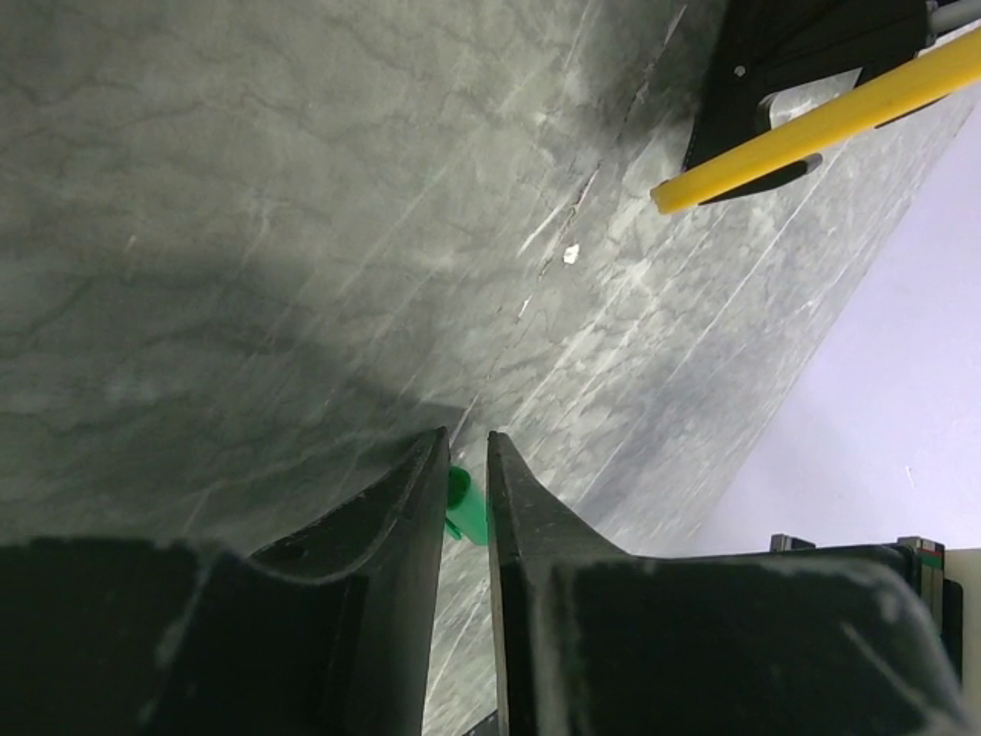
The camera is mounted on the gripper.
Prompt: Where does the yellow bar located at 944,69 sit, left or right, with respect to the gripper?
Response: Right, no doubt.

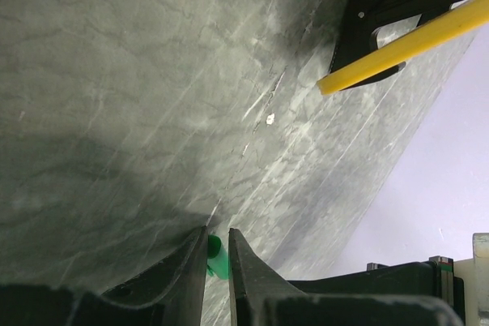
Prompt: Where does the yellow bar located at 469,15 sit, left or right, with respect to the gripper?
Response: Right, no doubt.

